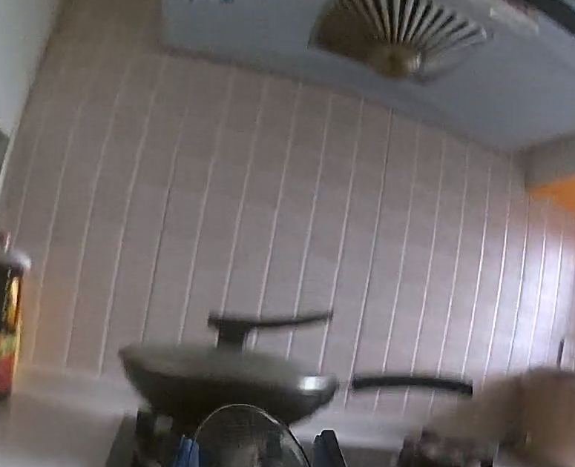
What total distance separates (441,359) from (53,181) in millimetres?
943

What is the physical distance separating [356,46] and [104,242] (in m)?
0.64

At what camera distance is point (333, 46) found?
0.90 metres

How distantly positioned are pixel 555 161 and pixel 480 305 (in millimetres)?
430

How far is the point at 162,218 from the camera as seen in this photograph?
34.95 inches

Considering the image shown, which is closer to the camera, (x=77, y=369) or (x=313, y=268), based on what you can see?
(x=77, y=369)

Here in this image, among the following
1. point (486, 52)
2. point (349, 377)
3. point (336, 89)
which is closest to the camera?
point (486, 52)

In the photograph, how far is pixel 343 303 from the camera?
0.96 meters

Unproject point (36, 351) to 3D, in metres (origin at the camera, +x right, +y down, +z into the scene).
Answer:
(-0.499, 0.216, 0.788)

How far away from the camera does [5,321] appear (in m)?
0.67

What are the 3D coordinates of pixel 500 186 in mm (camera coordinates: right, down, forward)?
(554, -146, 1109)

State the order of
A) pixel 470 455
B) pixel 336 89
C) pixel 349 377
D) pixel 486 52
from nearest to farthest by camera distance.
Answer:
pixel 470 455
pixel 486 52
pixel 349 377
pixel 336 89

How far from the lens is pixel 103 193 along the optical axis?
2.834 feet

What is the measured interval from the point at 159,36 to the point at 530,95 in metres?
0.80

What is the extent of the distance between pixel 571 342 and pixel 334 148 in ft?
2.87

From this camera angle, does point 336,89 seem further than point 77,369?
Yes

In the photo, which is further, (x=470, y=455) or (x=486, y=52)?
(x=486, y=52)

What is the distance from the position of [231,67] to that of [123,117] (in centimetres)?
25.6

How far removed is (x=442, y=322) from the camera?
40.02 inches

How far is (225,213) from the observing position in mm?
921

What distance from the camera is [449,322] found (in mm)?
1022

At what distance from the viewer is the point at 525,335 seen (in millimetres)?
1080

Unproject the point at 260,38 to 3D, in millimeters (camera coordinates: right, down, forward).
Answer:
(-48, -414, 900)
